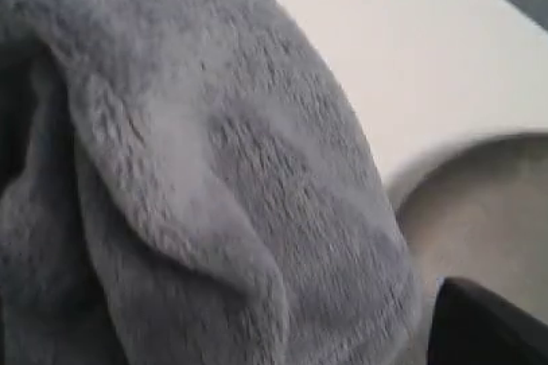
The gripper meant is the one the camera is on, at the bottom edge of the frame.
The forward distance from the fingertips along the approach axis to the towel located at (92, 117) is 5.1 centimeters.
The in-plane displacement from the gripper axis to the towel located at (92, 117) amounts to 2.9 centimeters left and 3.1 centimeters up.
